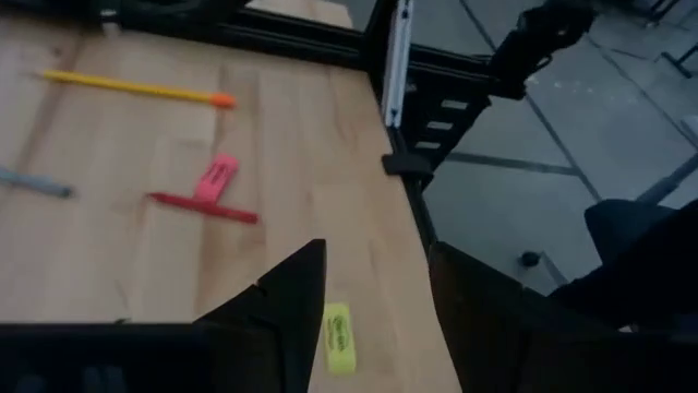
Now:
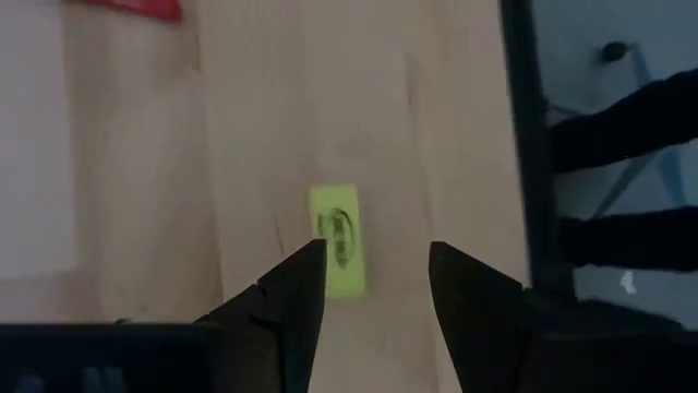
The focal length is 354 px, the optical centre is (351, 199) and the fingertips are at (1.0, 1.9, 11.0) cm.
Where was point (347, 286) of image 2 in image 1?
[344, 362]
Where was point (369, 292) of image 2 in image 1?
[358, 371]
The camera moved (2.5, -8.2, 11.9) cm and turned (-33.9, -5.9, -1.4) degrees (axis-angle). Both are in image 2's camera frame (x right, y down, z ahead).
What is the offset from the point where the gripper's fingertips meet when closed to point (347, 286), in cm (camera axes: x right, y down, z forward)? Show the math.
In image 1: (344, 362)
Lens distortion: small
Without the rotation = (344, 362) rotated by (33.9, 5.9, 1.4) degrees = (380, 142)
Parallax in y = 142 - 286 = -144 px
Pixels from centre = 142 - 199 = -57 px
Depth = (focal length · move down - pixels from centre · move ahead) / parallax = (354 · (-8.2) - (-57) · 11.9) / (-144) = (-2902.8 - (-678.3)) / (-144) = -2224.5 / (-144) = 15.4 cm
Right of the camera = (x - centre x) · depth / focal length = (347 - 351) · 15.4 / 354 = -0.2 cm
Down from the camera = (y - centre y) · depth / focal length = (286 - 199) · 15.4 / 354 = 3.8 cm
From the fingertips = (right, down, depth) - fingertips = (-0.2, 3.8, 15.4) - (1.0, 1.9, 11.0) = (-1.2, 1.9, 4.4) cm
Between the fingers? no
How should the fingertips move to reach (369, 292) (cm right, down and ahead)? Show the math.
In image 1: (358, 371)
Lens distortion: small
Without the rotation = (358, 371) rotated by (33.9, 5.9, 1.4) degrees = (392, 150)
Parallax in y = 150 - 292 = -142 px
Pixels from centre = 150 - 199 = -49 px
Depth = (focal length · move down - pixels from centre · move ahead) / parallax = (354 · (-8.2) - (-49) · 11.9) / (-142) = (-2902.8 - (-583.1)) / (-142) = -2319.7 / (-142) = 16.3 cm
Right of the camera = (x - centre x) · depth / focal length = (369 - 351) · 16.3 / 354 = 0.8 cm
Down from the camera = (y - centre y) · depth / focal length = (292 - 199) · 16.3 / 354 = 4.3 cm
From the fingertips = (right, down, depth) - fingertips = (0.8, 4.3, 16.3) - (1.0, 1.9, 11.0) = (-0.2, 2.4, 5.3) cm
Between the fingers? no
